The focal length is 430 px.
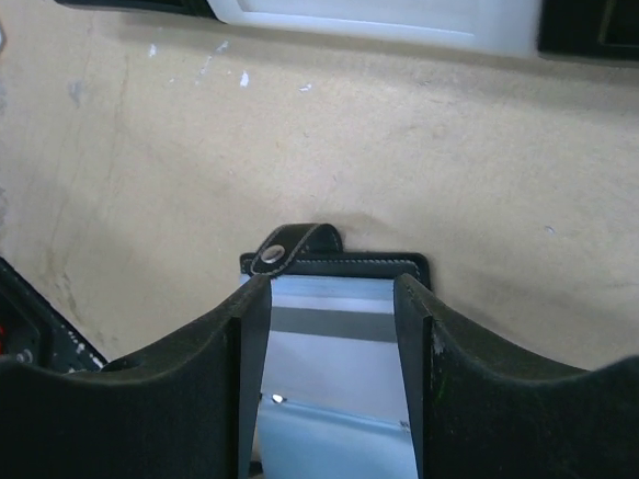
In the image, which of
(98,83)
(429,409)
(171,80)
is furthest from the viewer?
(98,83)

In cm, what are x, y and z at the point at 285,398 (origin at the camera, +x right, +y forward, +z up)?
(-1.7, 22.2, -8.2)

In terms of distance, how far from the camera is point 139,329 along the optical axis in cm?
29.9

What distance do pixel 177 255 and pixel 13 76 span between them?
21.0cm

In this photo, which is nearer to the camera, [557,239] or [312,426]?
[557,239]

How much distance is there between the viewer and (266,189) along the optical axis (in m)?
0.215

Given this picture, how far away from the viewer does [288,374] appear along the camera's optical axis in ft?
0.710

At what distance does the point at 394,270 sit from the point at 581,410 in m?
0.136

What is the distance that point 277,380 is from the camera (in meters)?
0.222

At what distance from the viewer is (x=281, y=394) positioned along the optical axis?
223 millimetres

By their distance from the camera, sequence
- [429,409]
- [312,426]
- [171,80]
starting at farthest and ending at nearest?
1. [171,80]
2. [312,426]
3. [429,409]

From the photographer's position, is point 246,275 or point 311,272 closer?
point 311,272

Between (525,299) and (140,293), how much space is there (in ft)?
0.777

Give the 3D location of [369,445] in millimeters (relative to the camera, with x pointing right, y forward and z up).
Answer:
(23, 197, -95)

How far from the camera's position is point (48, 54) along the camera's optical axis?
30.0 centimetres

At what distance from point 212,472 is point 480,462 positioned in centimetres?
4.9

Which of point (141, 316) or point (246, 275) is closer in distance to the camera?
point (246, 275)

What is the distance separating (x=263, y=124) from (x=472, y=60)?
10.1 centimetres

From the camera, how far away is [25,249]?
0.371 metres

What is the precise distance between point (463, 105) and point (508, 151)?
2.4cm

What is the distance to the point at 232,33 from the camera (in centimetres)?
21.0

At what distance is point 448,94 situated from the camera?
0.159 m

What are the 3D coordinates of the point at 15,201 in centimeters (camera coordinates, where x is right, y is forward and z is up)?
(-25.4, 36.5, 3.2)
